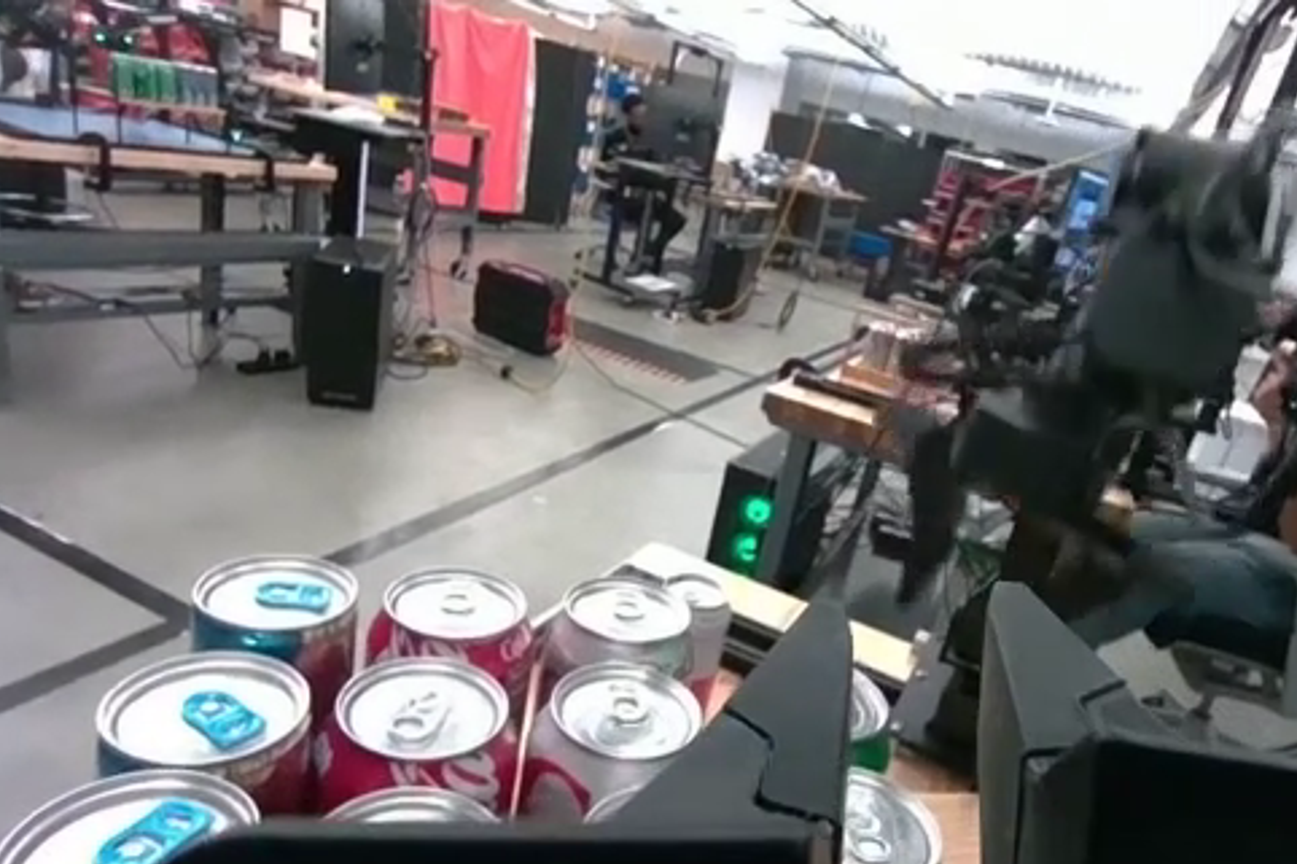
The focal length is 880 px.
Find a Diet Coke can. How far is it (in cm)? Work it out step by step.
Position in the image: (622, 722)
Edges: (524, 775), (682, 687)
Span in the image = sqrt((682 - 524)**2 + (775 - 687)**2) = 181 px
Real span ~ 6.4 cm
Depth = focal length * real span / span in the image = 880 * 6.4 / 181 = 31.1 cm
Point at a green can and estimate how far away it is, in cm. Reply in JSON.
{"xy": [892, 843], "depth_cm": 28.5}
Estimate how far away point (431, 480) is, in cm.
308.3
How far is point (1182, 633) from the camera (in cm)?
211.1
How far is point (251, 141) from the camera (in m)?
3.32
